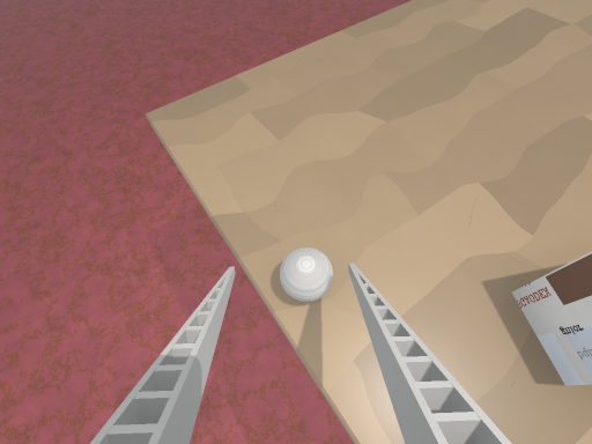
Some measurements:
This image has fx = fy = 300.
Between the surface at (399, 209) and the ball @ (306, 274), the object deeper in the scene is the surface at (399, 209).
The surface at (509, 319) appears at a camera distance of 220 millimeters.
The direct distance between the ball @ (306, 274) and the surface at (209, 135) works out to 207 millimeters.
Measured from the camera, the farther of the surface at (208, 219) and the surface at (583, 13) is the surface at (208, 219).
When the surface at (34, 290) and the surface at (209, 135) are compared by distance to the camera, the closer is the surface at (209, 135).
